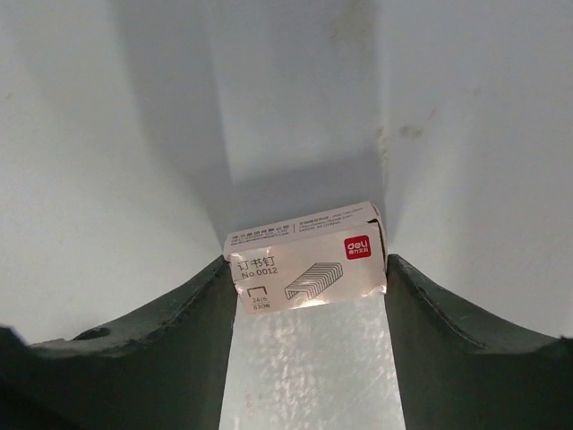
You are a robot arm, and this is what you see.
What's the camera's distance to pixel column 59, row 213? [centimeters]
About 14.6 cm from the camera.

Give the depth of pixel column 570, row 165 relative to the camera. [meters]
Close to 0.139 m.

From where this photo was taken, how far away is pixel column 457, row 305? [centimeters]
Depth: 8.9 cm.

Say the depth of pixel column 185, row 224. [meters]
I'd estimate 0.149 m.

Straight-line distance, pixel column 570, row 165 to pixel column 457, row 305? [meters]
Estimated: 0.093 m.

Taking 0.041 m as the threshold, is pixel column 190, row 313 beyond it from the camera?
Yes

